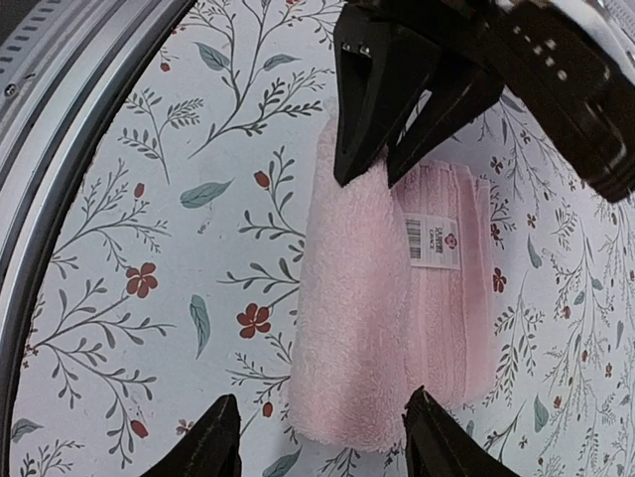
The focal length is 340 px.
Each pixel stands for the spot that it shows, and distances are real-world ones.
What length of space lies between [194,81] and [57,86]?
100 millimetres

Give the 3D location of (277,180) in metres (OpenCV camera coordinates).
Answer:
(-0.024, -0.032, 0.190)

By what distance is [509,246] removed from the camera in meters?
0.23

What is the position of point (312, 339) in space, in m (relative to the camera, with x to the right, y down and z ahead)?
(-0.003, 0.043, 0.136)

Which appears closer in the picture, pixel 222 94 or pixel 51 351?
pixel 51 351

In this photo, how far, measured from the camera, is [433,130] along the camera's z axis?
131mm

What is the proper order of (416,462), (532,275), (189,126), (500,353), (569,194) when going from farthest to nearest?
(569,194) > (532,275) > (500,353) > (189,126) > (416,462)

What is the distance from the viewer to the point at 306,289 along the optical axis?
5.80 inches

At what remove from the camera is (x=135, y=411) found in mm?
141

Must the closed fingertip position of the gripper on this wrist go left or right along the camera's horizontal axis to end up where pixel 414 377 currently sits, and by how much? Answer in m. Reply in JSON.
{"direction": "right", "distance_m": 0.051}

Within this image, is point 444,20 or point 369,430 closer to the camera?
point 444,20

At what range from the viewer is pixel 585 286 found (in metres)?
0.25

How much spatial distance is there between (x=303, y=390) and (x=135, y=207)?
0.418 ft

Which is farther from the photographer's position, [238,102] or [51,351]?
[238,102]

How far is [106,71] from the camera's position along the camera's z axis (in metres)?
0.18

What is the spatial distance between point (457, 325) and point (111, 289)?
0.20 m

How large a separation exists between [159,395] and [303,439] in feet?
0.26

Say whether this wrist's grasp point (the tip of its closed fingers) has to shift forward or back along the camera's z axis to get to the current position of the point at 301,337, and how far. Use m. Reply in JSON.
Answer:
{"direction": "forward", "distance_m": 0.048}

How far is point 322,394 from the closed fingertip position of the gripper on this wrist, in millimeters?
34

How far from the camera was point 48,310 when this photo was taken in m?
0.14

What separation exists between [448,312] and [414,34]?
0.499 ft

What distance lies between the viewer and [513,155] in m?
0.25

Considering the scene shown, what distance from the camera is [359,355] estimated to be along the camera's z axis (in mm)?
128

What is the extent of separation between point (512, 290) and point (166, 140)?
25.3 cm

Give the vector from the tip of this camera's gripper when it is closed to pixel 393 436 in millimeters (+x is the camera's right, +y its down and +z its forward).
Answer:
(30, 31, 29)

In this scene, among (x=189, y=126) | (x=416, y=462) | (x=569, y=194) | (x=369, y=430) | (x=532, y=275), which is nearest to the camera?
(x=416, y=462)

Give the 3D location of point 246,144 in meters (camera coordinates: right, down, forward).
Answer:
(-0.042, -0.054, 0.190)
